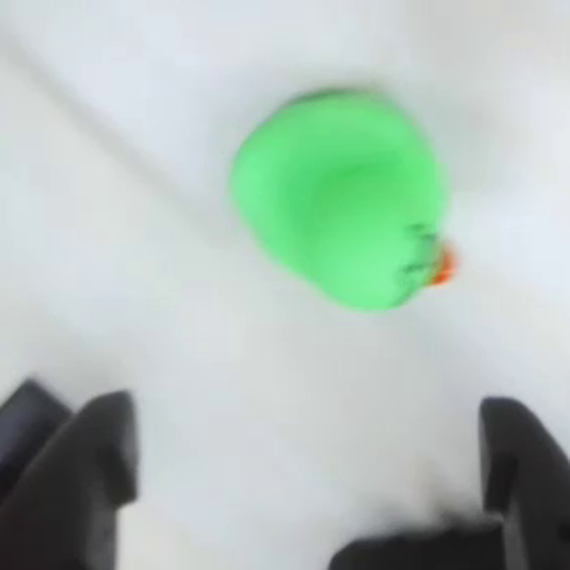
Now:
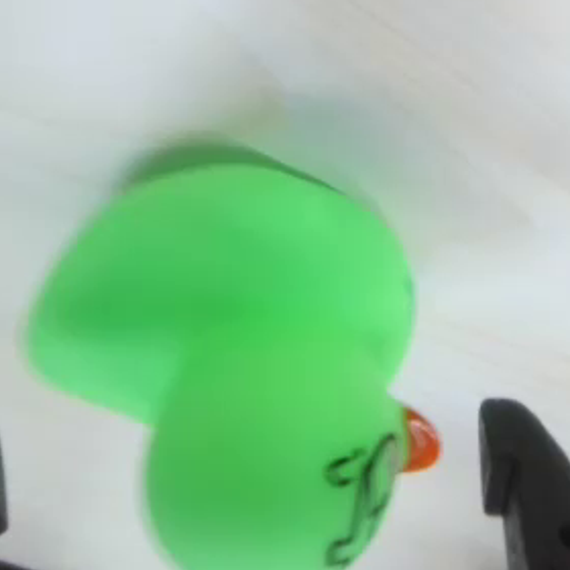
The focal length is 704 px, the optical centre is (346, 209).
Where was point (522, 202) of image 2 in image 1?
[509, 270]
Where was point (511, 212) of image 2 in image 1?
[501, 275]
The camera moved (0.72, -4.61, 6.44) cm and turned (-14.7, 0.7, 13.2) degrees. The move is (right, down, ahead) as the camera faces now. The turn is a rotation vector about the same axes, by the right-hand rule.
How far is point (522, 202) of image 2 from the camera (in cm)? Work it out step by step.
Match in image 1: (509, 270)
Lens distortion: small
Without the rotation = (509, 270) rotated by (14.7, -0.7, -13.2) degrees = (492, 51)
Shift in y = 51 - 202 = -151 px
Pixels from centre = 51 - 209 = -158 px
Depth = (focal length * move down - pixels from centre * move ahead) / shift = (704 * (-4.61) - (-158) * 6.44) / (-151) = (-3245.44 - (-1017.52)) / (-151) = -2227.92 / (-151) = 14.8 cm
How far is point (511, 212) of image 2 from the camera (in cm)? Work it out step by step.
Match in image 1: (501, 275)
Lens distortion: small
Without the rotation = (501, 275) rotated by (14.7, -0.7, -13.2) degrees = (484, 58)
Shift in y = 58 - 212 = -154 px
Pixels from centre = 58 - 209 = -151 px
Depth = (focal length * move down - pixels from centre * move ahead) / shift = (704 * (-4.61) - (-151) * 6.44) / (-154) = (-3245.44 - (-972.44)) / (-154) = -2273 / (-154) = 14.8 cm
